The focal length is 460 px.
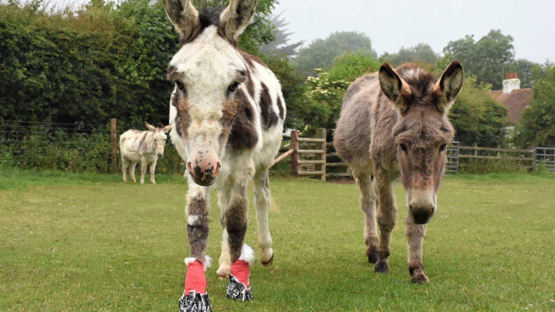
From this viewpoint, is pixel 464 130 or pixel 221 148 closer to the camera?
pixel 221 148

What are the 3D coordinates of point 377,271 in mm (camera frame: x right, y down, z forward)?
(1027, 1190, 4701)

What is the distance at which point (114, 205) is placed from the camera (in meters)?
9.74

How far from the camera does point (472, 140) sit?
1094 inches

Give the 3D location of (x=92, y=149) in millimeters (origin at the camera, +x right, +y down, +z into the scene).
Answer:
(-6527, -233, 15970)

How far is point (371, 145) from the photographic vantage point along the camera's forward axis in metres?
4.61

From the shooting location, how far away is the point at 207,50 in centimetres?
321

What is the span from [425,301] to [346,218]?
5.19 metres

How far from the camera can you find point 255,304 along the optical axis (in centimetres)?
349

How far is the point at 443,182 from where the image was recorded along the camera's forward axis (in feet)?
63.5

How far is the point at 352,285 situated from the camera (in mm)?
4180

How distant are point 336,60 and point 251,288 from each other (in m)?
50.8

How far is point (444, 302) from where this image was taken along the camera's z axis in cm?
359

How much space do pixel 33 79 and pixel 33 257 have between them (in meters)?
11.4

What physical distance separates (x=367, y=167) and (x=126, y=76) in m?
13.6

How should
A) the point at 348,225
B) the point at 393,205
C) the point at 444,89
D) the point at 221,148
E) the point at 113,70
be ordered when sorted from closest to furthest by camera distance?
the point at 221,148
the point at 444,89
the point at 393,205
the point at 348,225
the point at 113,70

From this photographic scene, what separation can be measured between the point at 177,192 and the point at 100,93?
6.01 meters

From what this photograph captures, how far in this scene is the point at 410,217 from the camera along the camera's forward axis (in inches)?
168

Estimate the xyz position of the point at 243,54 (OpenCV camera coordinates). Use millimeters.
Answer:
(-328, -979, 4419)

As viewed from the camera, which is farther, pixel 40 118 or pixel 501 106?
pixel 501 106

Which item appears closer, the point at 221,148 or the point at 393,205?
the point at 221,148

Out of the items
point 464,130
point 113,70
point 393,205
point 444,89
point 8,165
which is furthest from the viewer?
point 464,130

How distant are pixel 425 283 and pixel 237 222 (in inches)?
72.2
